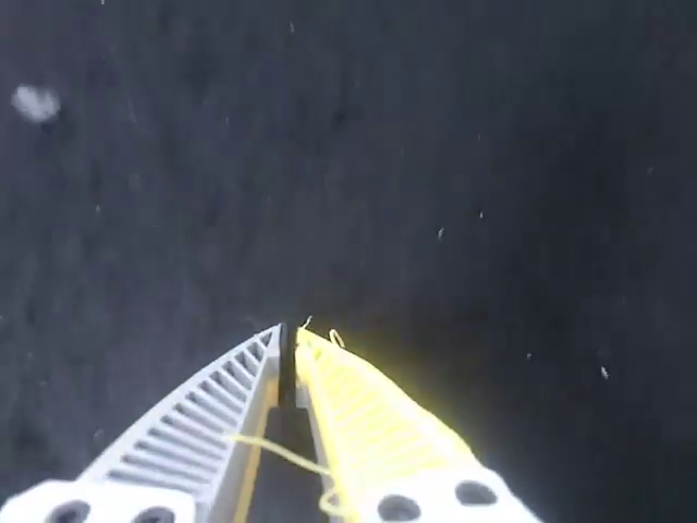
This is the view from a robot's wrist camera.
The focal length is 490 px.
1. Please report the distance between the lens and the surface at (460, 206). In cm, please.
14.6 centimeters
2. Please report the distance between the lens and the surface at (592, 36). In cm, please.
14.5 centimeters
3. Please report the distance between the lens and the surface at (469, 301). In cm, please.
14.5 centimeters
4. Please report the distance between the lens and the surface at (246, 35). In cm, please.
15.0 centimeters
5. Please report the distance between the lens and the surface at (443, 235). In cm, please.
14.6 centimeters
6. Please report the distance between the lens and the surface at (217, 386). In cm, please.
10.1 centimeters
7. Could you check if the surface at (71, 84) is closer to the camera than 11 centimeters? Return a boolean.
false
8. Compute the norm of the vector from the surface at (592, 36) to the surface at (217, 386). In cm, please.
14.2 centimeters
